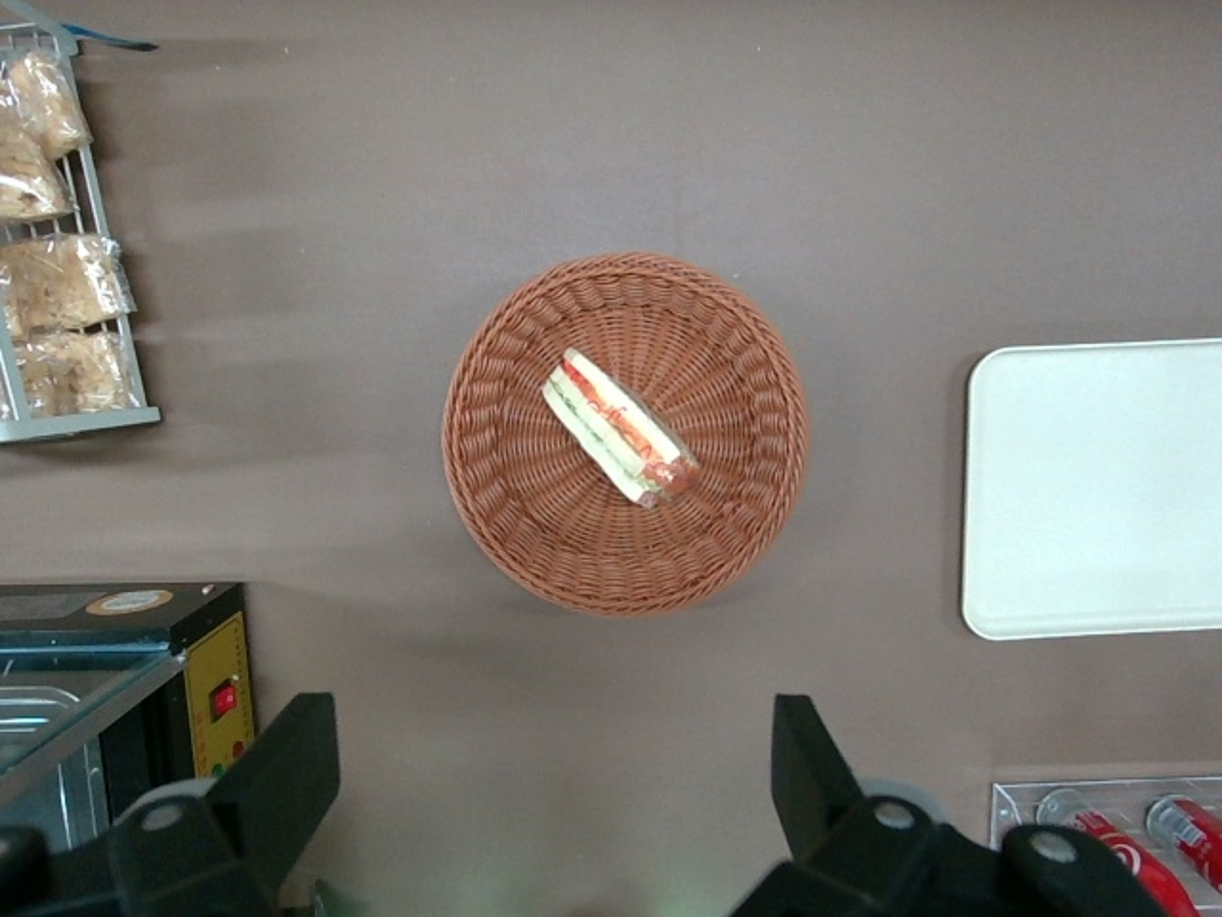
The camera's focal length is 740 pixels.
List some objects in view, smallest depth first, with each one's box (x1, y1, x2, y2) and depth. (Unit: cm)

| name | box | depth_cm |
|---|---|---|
| black toaster oven | [0, 583, 256, 850] | 50.1 |
| gray wire rack | [0, 0, 160, 443] | 50.5 |
| bagged bread | [2, 48, 92, 160] | 53.3 |
| wrapped sandwich | [542, 348, 699, 508] | 54.4 |
| bagged bread | [0, 233, 132, 332] | 55.2 |
| bagged bread | [29, 331, 139, 413] | 57.2 |
| brown wicker basket | [443, 254, 808, 615] | 60.5 |
| white tray | [962, 338, 1222, 640] | 64.7 |

